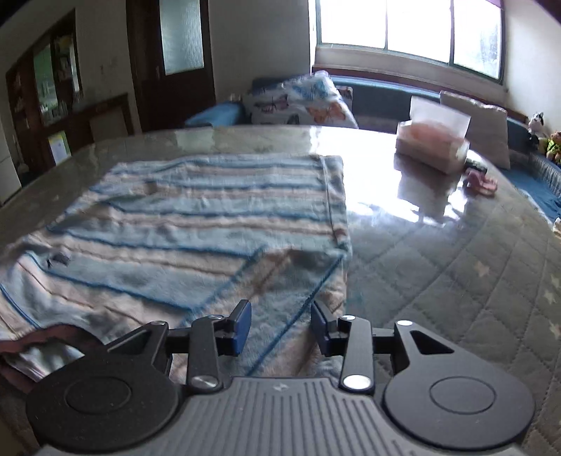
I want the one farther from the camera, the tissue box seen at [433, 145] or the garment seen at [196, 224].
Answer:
tissue box
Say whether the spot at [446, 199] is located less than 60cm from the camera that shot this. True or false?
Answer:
true
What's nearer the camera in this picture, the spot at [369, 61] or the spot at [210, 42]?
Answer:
spot at [210, 42]
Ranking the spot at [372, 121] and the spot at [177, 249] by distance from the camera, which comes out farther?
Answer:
spot at [372, 121]
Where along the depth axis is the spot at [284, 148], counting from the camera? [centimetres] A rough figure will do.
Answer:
45
